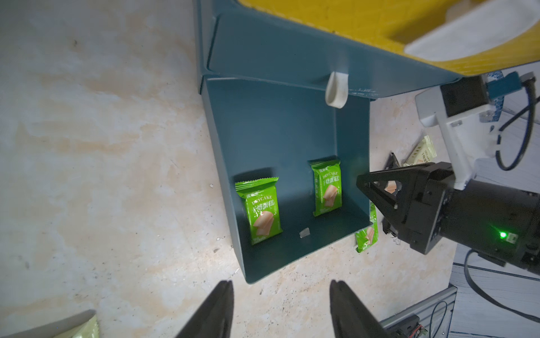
Question: How far off is the spot at pixel <476, 232> from whoever took this picture?
Answer: 15.1 centimeters

Question: From where this photo was taken, how far away is the spot at pixel <326, 168>?
Answer: 26.4 centimeters

Question: Range to the spot at pixel <112, 194>?
Answer: 18.7 centimeters

Question: From where this photo was taken, how far away is the spot at pixel <418, 291>?
Answer: 50.9 centimeters

Question: What's the camera depth reading for the spot at pixel <180, 159>?
Answer: 20.8 centimeters

